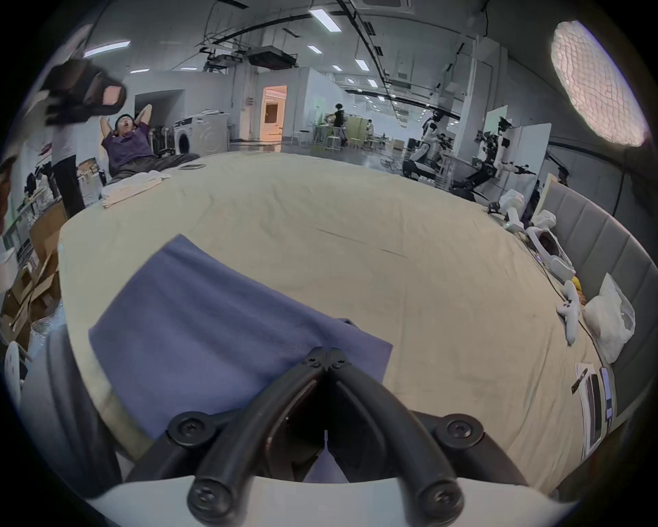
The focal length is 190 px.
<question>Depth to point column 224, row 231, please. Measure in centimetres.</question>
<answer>28.0 centimetres</answer>
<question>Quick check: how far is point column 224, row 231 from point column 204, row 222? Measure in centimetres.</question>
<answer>6.2 centimetres</answer>
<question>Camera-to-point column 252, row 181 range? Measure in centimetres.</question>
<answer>49.7 centimetres</answer>
